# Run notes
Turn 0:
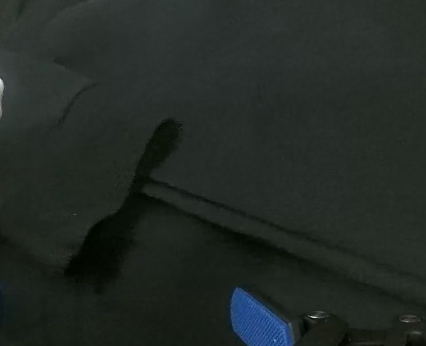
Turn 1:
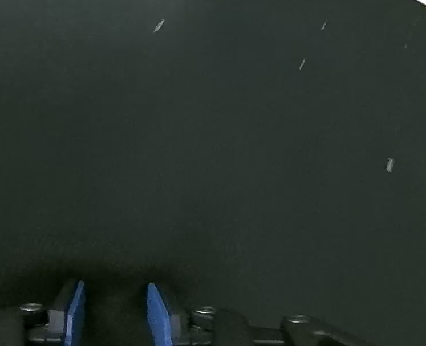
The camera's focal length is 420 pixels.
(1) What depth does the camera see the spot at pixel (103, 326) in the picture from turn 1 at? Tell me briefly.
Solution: Depth: 15.2 cm.
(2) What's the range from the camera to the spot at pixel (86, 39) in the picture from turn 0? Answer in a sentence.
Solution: The spot at pixel (86, 39) in the picture from turn 0 sits about 28.3 cm away.
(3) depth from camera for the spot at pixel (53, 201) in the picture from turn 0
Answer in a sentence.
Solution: It's about 24.5 cm away.
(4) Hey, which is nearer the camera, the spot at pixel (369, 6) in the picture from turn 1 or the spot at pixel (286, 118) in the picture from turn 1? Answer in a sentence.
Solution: It looks like the spot at pixel (286, 118) in the picture from turn 1 is nearer.
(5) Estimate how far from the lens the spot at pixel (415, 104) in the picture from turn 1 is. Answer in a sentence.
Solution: The camera is 22.4 cm from the spot at pixel (415, 104) in the picture from turn 1.
